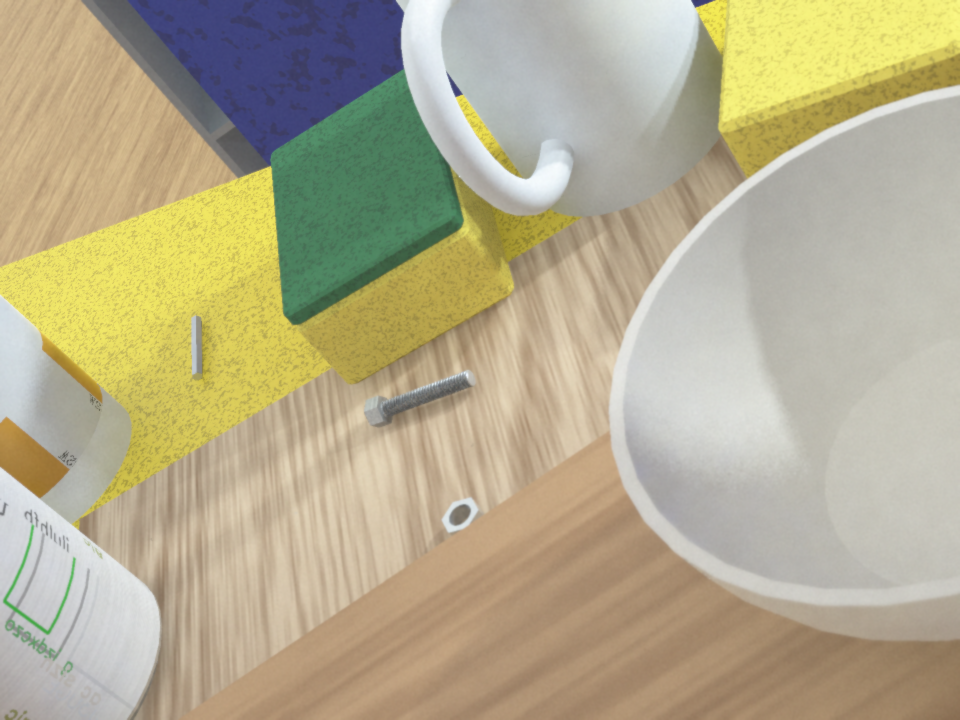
1. Estimate the distance from the camera to the bolt at column 387, row 408. Measure in centimetres.
The bolt at column 387, row 408 lies at roughly 42.2 centimetres from the camera.
2. At what distance from the camera does the mug at column 566, row 96 appear? Measure in centimetres.
The camera is separated from the mug at column 566, row 96 by 40.4 centimetres.
3. distance from camera to the sponge at column 380, row 235? Measure in centimetres.
The depth of the sponge at column 380, row 235 is 42.5 centimetres.
4. How far off is point column 346, row 185 from whoever took this picture? Measure in centimetres.
Point column 346, row 185 is at a depth of 45.3 centimetres.
5. For point column 669, row 303 and point column 184, row 179, whose distance to the camera is larger?
Comparing point column 184, row 179 and point column 669, row 303, the more distant object is point column 184, row 179.
6. What's the range from the camera to point column 783, row 3? Measure in centimetres.
The z-distance from the camera to point column 783, row 3 is 39.1 centimetres.
